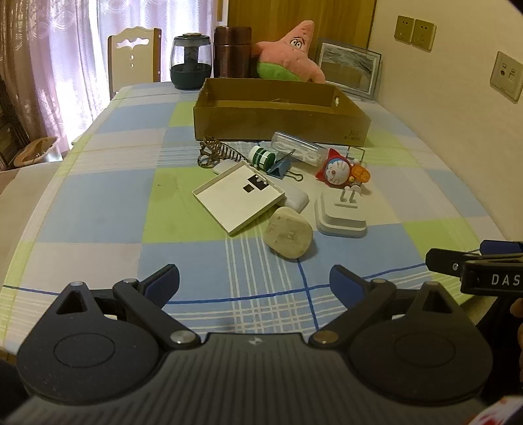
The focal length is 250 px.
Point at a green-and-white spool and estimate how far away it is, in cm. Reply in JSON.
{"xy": [260, 157], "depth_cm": 36.7}
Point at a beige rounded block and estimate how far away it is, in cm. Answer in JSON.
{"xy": [287, 232], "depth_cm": 25.1}
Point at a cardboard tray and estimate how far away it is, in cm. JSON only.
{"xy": [231, 108], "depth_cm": 39.0}
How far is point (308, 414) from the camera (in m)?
0.035
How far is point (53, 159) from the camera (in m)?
1.365
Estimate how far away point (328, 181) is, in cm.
36.8
